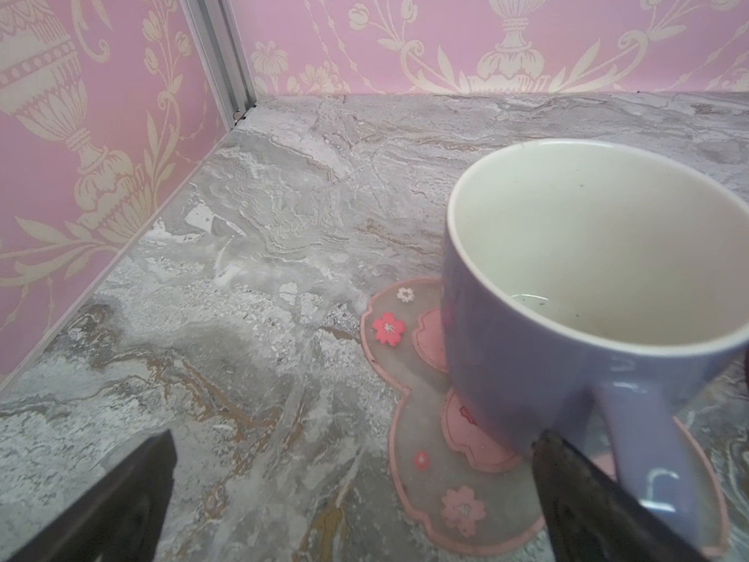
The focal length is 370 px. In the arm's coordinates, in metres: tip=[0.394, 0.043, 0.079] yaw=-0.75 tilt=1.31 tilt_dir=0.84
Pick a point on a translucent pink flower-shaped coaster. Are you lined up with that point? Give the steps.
Translucent pink flower-shaped coaster: at (458, 492)
Spot straight below the gripper: (367, 529)
Gap right in the picture ≈ 0.036 m
Gap up in the picture ≈ 0.009 m
Picture right, in the arm's axes = (cos(yaw), sin(yaw)) = (cos(-0.75), sin(-0.75)) = (0.732, -0.682)
Picture up, in the arm's axes = (-sin(yaw), cos(yaw)) = (0.682, 0.732)
Move = gap right × picture right + gap up × picture up = 0.036 × (0.732, -0.682) + 0.009 × (0.682, 0.732) = (0.032, -0.018) m
New position = tip + move = (0.394, 0.043) + (0.032, -0.018) = (0.426, 0.025) m
Length of the move = √(0.032² + (-0.018)²) = 0.037 m
Lined up (within 0.02 m)? 0.037 ≥ 0.02, so no
